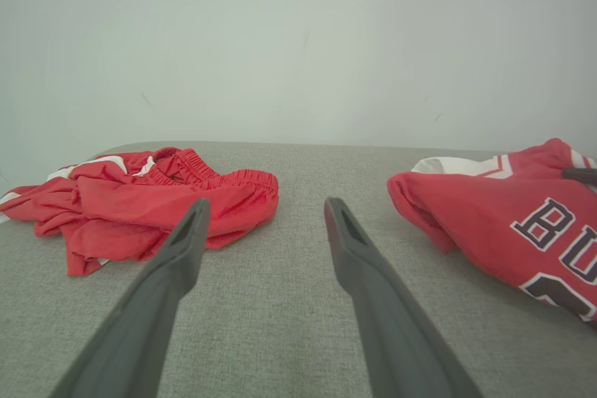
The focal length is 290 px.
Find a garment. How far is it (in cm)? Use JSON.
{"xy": [113, 202], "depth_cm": 24.8}
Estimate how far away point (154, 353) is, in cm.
6.7
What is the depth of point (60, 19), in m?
0.524
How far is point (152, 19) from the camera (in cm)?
51.2
